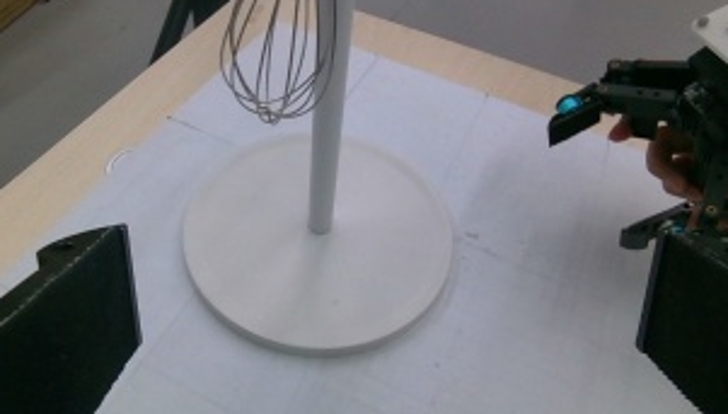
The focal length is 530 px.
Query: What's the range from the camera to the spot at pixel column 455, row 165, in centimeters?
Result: Roughly 48.5 centimeters.
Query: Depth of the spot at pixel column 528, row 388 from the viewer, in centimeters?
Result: Roughly 35.7 centimeters.
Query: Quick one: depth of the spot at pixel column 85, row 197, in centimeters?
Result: Roughly 41.0 centimeters.
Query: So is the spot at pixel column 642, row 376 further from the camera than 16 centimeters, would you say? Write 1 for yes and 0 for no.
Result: 1
